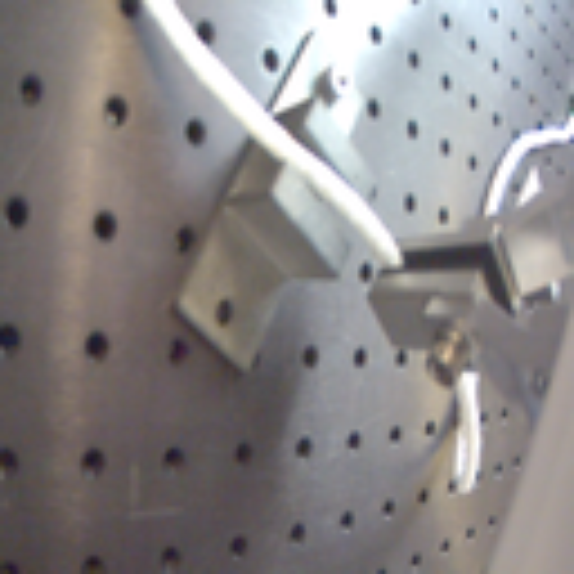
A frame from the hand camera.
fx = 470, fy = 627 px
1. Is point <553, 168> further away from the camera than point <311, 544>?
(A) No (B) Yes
B
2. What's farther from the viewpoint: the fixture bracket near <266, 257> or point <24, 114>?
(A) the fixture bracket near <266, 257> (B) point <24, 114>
A
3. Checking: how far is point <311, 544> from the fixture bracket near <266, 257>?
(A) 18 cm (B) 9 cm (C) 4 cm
B
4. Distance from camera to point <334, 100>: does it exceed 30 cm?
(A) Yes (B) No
B
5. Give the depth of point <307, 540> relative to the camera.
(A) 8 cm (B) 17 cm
B
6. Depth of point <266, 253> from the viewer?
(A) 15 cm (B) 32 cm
A
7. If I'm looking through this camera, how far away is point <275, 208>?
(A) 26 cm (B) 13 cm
B
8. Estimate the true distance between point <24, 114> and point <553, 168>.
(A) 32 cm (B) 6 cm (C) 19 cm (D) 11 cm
A
